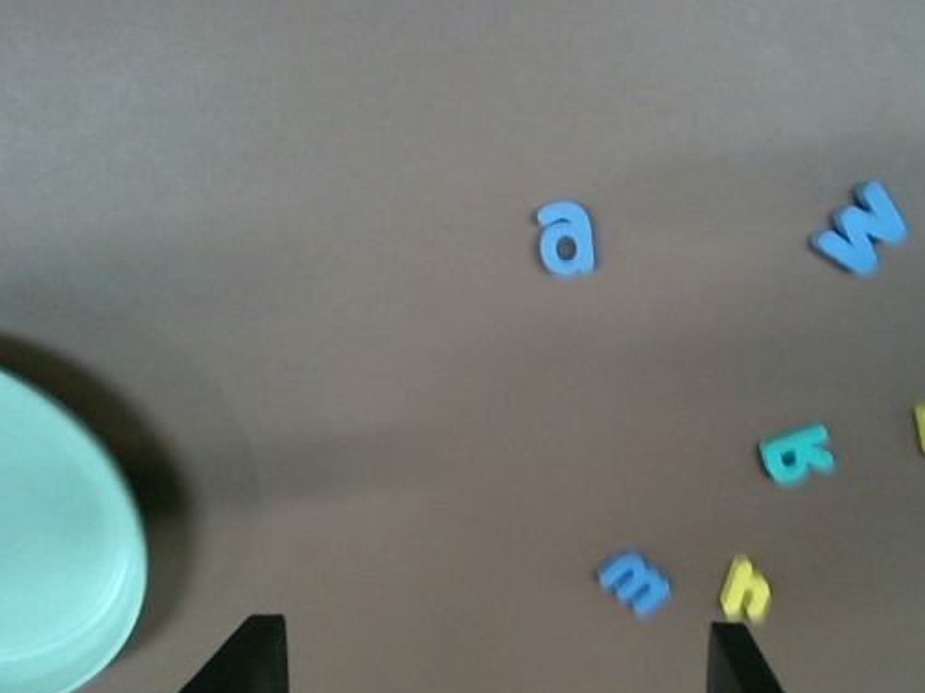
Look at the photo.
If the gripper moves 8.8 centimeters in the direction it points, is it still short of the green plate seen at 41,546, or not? Yep.
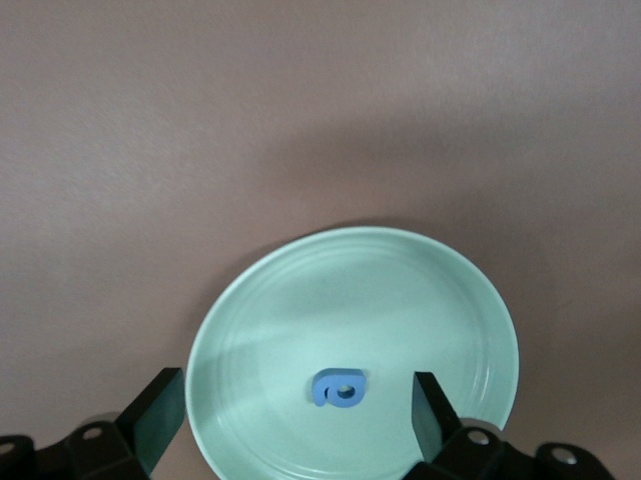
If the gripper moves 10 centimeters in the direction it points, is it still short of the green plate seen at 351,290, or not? Nope.
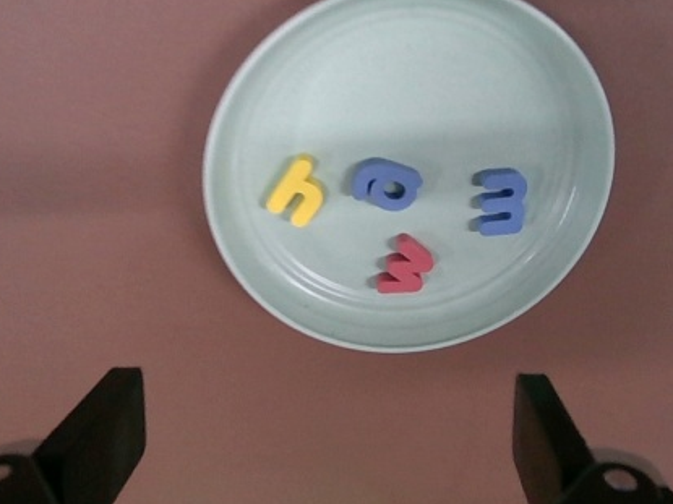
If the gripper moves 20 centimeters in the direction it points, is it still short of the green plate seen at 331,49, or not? Nope.
